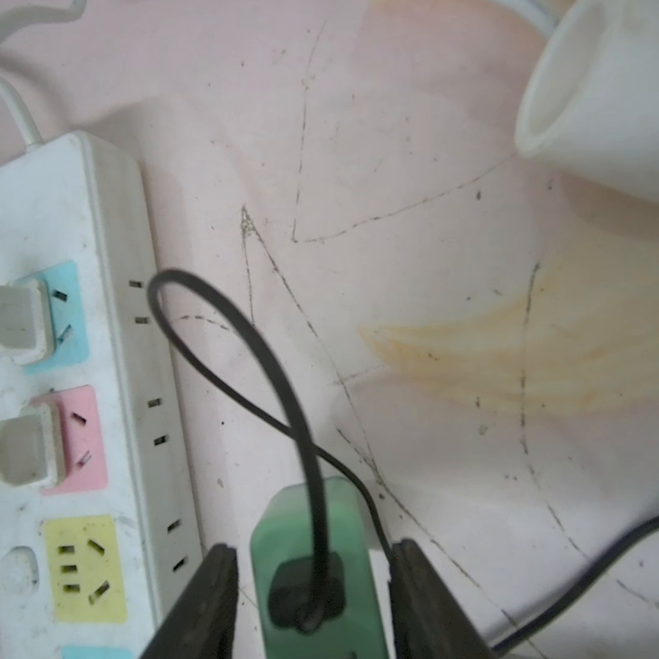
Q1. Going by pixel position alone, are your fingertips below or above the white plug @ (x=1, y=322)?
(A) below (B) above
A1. A

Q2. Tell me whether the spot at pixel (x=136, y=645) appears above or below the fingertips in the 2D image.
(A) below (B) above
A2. A

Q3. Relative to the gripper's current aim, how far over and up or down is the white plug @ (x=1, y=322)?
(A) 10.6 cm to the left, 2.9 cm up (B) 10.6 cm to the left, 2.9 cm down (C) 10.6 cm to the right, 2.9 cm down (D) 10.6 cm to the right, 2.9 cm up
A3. A

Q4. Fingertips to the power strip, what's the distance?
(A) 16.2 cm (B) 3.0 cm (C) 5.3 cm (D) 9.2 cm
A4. D

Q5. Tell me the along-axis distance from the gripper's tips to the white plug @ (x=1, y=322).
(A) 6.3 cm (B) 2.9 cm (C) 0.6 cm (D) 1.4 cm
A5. A

